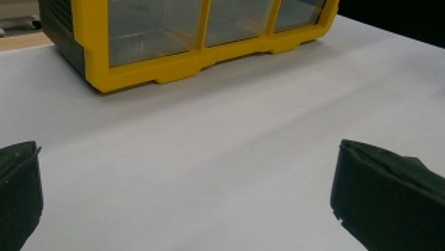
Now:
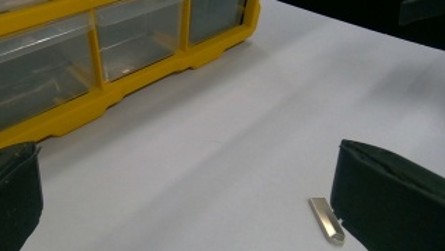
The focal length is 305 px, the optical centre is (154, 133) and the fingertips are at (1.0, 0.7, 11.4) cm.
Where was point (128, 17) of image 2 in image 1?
out of view
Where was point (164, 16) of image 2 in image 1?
[252, 3]
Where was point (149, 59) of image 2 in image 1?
[239, 35]
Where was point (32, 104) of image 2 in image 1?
[141, 52]
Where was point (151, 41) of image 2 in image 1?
[235, 26]
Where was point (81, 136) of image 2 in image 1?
[178, 87]
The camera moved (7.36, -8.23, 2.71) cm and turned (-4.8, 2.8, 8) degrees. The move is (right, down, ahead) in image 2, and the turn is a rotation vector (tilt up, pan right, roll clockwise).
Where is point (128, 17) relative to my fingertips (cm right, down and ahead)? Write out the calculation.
Same point in image 1: out of view, so can't triangulate
Estimated depth ≈ 27.6 cm
Right of the camera = (x − centre x) × depth ÷ focal length = (128 − 154) × 27.6 ÷ 305 = -2.4 cm
Down from the camera = (y − centre y) × depth ÷ focal length = (17 − 133) × 27.6 ÷ 305 = -10.5 cm
From the fingertips = (right, down, depth) − fingertips = (-2.4, -10.5, 27.6) − (1.0, 0.7, 11.4) = (-3.4, -11.2, 16.2) cm
Is that point where the fingertips would close? no
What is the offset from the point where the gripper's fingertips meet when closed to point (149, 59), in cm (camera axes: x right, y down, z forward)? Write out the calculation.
Same point in image 1: (239, 35)
Lens distortion: small
Corrected for the turn = (239, 35) rotated by (4.8, -2.8, -8) degrees = (209, -3)
Disparity in y = -3 − 59 = -62 px
Pixels from centre = -3 − 133 = -136 px
Depth = (focal length × move down − pixels from centre × move ahead) ÷ disparity = (305 × (-8.23) − (-136) × 2.71) ÷ (-62) = (-2510.15 − (-368.56)) ÷ (-62) = -2141.59 ÷ (-62) = 34.5 cm
Right of the camera = (x − centre x) × depth ÷ focal length = (149 − 154) × 34.5 ÷ 305 = -0.6 cm
Down from the camera = (y − centre y) × depth ÷ focal length = (59 − 133) × 34.5 ÷ 305 = -8.4 cm
From the fingertips = (right, down, depth) − fingertips = (-0.6, -8.4, 34.5) − (1.0, 0.7, 11.4) = (-1.6, -9.1, 23.1) cm
Is that point where the fingertips would close? no
